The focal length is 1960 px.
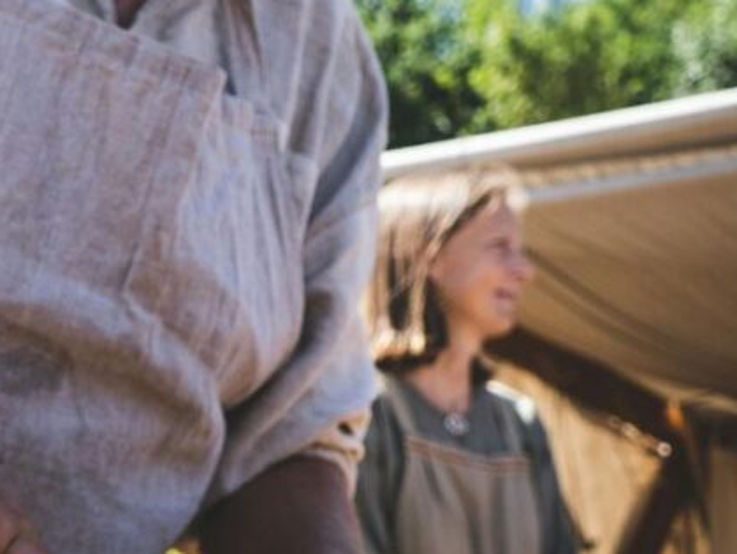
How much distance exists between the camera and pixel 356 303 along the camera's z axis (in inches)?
113

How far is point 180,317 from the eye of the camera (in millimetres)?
2474

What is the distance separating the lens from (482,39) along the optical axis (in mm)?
37317

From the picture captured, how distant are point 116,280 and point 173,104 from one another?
24 cm

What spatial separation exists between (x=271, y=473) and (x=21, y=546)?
2.73ft

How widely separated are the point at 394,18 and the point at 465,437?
22993 mm

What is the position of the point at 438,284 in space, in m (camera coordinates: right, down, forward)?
(0.19, 0.02, 5.21)

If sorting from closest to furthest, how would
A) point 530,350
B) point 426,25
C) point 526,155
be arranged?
1. point 526,155
2. point 530,350
3. point 426,25

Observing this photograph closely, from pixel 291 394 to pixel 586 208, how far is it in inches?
167

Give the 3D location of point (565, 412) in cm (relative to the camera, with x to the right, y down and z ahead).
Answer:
(86, 60, 866)

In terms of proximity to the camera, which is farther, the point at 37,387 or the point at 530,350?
the point at 530,350

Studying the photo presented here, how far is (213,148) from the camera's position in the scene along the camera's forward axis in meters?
2.55

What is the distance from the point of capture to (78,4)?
8.15 feet

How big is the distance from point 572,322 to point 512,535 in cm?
277

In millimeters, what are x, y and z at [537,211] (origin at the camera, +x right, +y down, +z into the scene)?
(600, -232, 7006)

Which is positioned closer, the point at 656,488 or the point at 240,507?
the point at 240,507

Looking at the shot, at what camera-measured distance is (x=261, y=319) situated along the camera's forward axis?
8.59ft

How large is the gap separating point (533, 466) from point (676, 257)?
1.83m

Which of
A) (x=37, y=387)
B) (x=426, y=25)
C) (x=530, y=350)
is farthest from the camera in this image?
(x=426, y=25)

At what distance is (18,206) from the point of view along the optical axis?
2360 millimetres

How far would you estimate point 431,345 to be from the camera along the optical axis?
17.1 ft

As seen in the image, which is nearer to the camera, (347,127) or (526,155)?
(347,127)

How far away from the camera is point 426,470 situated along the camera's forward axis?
5.13 metres
